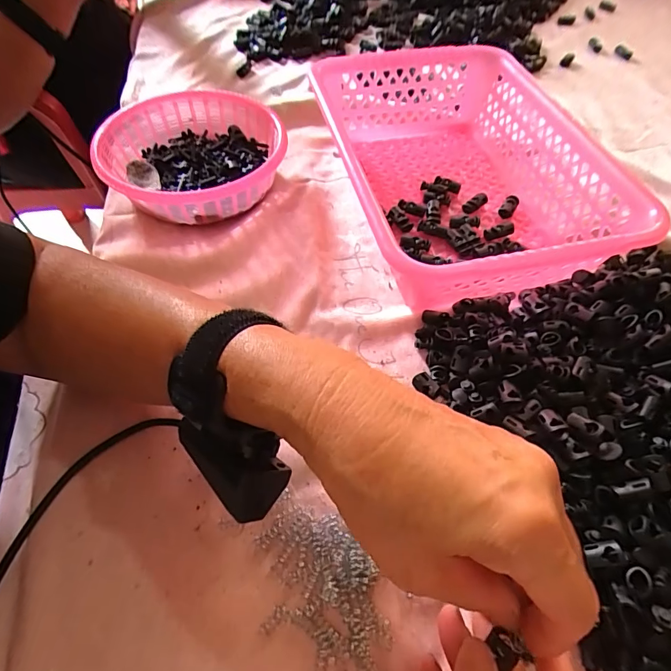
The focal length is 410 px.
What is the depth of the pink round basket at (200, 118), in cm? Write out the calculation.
Edges: (90, 155), (285, 155)
Actual size ≈ 18.9 cm
Apparent size = 285 - 90 = 195 px
Depth = focal length * actual size / apparent size = 410 * 18.9 / 195 = 39.7 cm
